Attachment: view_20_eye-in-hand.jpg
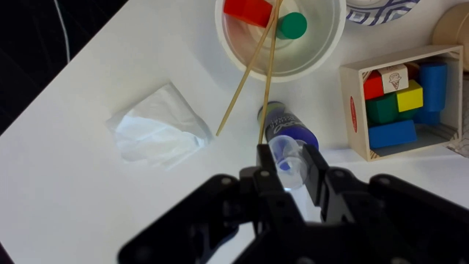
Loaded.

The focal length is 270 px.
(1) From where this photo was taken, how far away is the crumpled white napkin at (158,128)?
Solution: I'd say 0.391 m.
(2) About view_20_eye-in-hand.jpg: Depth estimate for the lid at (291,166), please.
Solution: 0.161 m.
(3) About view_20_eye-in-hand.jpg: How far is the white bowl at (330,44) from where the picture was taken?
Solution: 0.331 m from the camera.
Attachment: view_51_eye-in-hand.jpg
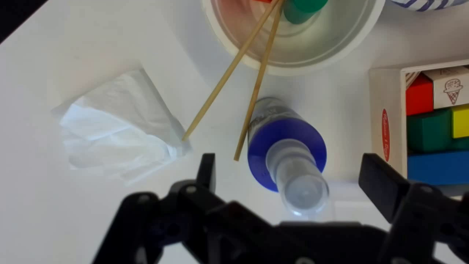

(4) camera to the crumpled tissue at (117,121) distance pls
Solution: It's roughly 0.286 m from the lens.
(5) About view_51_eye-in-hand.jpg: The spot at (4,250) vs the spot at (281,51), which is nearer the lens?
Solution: Going with the spot at (281,51).
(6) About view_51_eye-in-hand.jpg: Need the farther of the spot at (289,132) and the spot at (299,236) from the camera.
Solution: That would be the spot at (289,132).
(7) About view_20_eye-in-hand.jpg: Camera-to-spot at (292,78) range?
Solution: About 0.342 m.
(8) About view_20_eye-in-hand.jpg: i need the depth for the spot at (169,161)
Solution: Estimated at 0.428 m.
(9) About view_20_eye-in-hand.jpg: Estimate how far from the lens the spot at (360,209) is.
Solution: Roughly 0.094 m from the viewpoint.
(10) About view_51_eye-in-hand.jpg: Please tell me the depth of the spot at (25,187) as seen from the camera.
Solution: 0.336 m or so.
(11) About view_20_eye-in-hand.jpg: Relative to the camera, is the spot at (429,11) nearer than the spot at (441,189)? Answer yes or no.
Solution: Yes
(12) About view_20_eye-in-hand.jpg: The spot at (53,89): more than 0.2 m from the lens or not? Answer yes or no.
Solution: Yes
